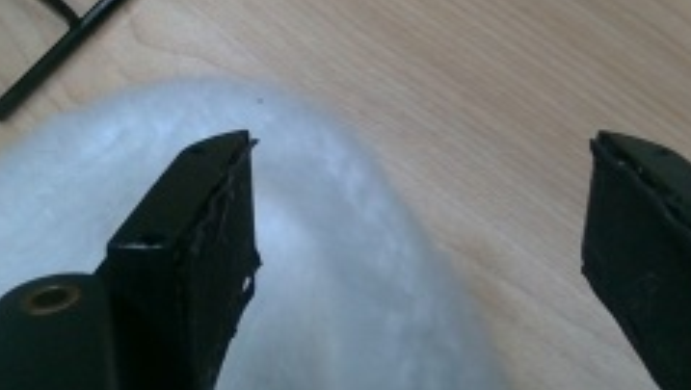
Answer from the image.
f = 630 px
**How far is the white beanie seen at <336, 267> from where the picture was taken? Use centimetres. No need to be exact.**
17cm

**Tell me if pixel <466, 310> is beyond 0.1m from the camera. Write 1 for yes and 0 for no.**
1

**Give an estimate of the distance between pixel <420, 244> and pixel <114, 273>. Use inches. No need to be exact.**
4in

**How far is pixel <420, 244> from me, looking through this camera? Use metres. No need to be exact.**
0.17m

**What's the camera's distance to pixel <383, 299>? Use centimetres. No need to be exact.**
16cm

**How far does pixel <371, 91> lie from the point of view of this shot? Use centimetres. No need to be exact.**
17cm

